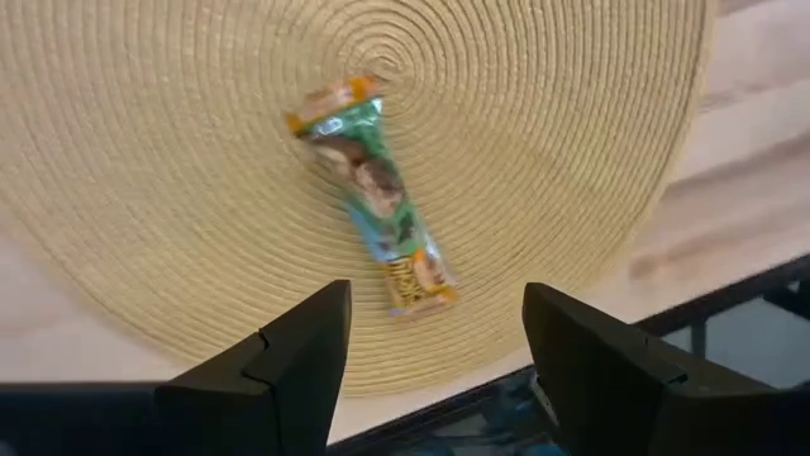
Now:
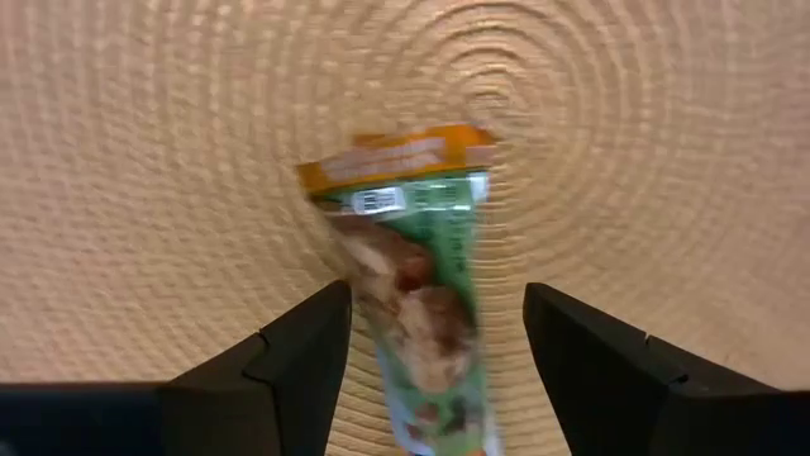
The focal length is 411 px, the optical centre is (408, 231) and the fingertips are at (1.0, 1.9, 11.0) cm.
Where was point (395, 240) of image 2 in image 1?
[343, 142]
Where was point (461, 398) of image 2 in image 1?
[403, 217]
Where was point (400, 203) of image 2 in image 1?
[341, 124]
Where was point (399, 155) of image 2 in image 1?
[332, 100]
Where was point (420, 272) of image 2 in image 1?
[361, 155]
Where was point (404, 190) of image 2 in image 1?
[340, 117]
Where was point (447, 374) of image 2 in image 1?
[392, 206]
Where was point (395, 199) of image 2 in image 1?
[338, 123]
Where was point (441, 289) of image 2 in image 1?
[374, 161]
